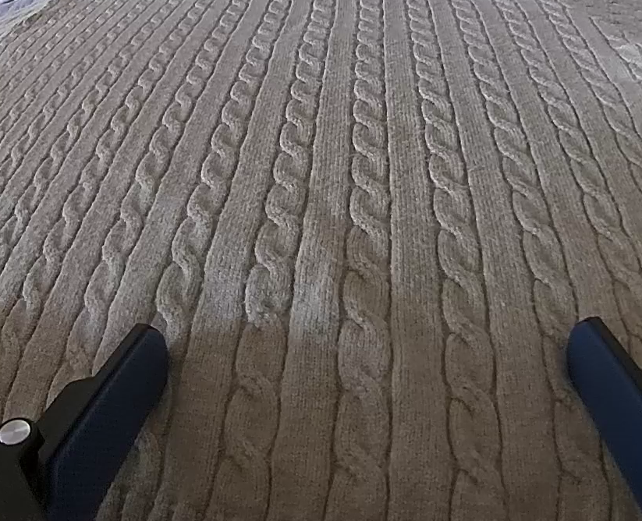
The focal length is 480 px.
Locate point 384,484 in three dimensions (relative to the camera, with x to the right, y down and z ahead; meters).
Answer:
(0.012, 0.048, 0.094)

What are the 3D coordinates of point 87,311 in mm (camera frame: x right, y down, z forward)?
(-68, 17, 129)

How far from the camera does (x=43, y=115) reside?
0.690 feet

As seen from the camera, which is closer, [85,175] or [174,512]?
[174,512]

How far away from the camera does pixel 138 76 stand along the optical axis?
0.735 ft

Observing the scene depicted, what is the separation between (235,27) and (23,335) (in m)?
0.211

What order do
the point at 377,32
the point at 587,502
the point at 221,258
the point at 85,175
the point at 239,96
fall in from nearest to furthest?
the point at 587,502 → the point at 221,258 → the point at 85,175 → the point at 239,96 → the point at 377,32

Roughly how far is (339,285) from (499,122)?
0.319ft

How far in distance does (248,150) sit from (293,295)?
0.224 feet

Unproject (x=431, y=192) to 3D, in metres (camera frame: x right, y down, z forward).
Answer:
(0.035, -0.021, 0.149)

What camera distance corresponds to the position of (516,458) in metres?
0.093

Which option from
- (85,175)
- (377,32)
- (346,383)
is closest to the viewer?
(346,383)

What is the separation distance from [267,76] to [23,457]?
0.621 ft

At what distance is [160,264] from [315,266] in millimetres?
47

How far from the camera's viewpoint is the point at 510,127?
0.168 m

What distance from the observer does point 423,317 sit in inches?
4.71

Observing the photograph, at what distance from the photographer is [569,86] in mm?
185

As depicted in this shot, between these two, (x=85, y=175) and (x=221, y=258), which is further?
(x=85, y=175)

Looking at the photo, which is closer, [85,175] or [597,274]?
[597,274]

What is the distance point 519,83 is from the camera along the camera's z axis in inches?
7.45

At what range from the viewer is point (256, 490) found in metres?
0.095

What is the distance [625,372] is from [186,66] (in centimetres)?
23.0

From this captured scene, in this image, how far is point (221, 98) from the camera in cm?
19.9
